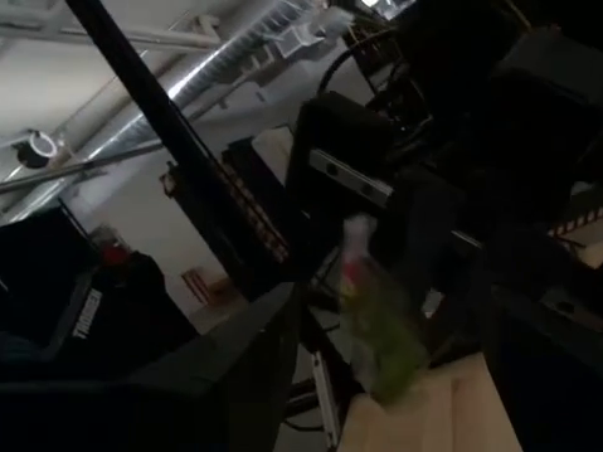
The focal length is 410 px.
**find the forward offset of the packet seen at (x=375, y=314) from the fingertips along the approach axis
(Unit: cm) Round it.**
1 cm

